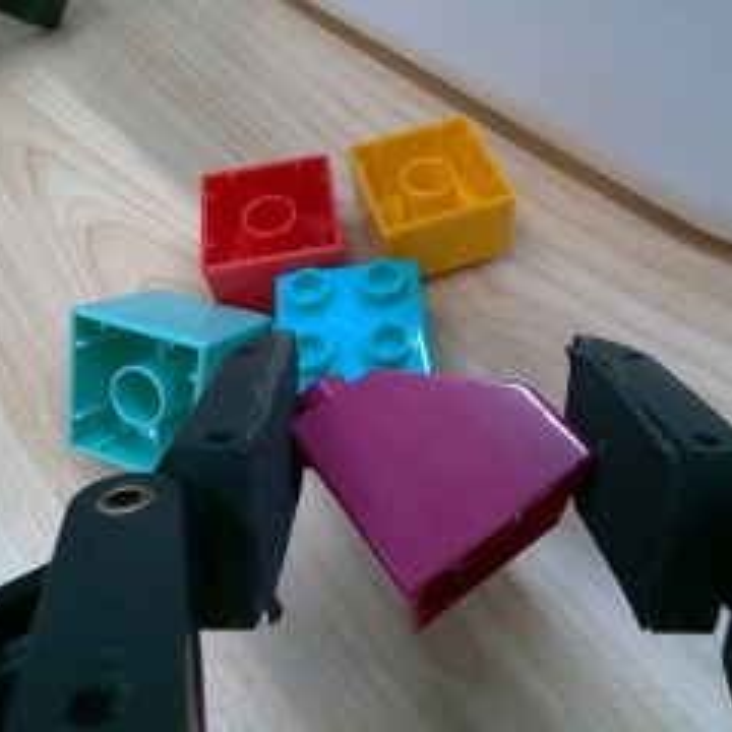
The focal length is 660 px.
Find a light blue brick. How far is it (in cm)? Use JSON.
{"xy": [355, 318], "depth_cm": 13.9}
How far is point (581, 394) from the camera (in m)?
0.099
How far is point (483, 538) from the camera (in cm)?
8.5
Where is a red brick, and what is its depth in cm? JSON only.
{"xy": [266, 227], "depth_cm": 16.0}
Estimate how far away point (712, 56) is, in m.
0.125
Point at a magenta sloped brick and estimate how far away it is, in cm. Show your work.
Location: (437, 471)
Edges: (351, 519), (534, 392)
Span in the image = √((534 − 351)² + (519 − 392)²) = 223 px
Actual span ≈ 3.3 cm
Distance = focal length × actual span ÷ span in the image = 660 × 3.3 ÷ 223 = 9.8 cm
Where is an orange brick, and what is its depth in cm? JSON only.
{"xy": [431, 187], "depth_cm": 16.3}
